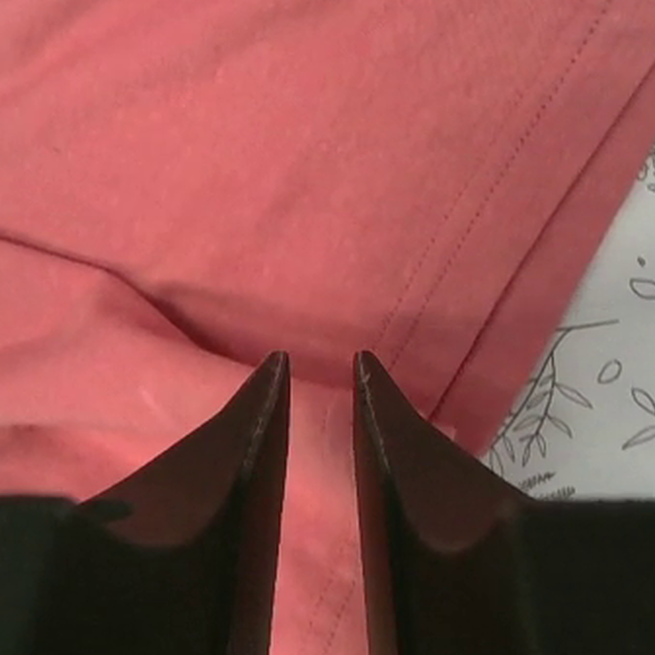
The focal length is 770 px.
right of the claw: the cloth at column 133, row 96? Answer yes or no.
No
